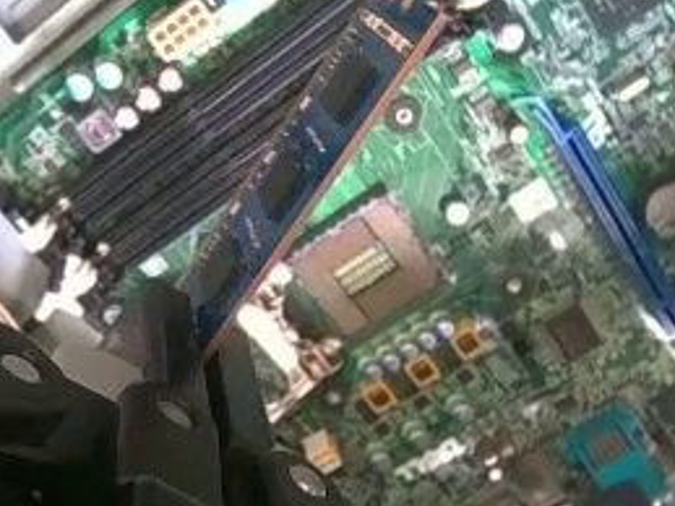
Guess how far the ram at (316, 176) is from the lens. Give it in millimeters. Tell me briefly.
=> Estimated at 140 mm.
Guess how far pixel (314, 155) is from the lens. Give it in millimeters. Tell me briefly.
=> Estimated at 141 mm.
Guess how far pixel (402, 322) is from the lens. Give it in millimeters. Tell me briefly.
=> Estimated at 378 mm.
